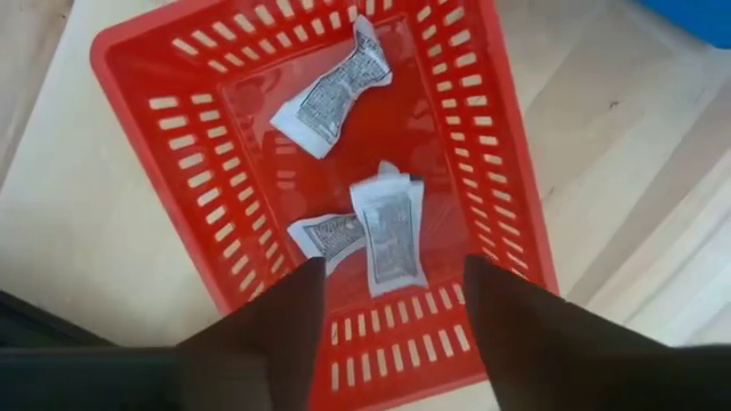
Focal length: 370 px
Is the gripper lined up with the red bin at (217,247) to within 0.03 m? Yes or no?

No

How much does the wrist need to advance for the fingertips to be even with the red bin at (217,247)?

3.0 cm

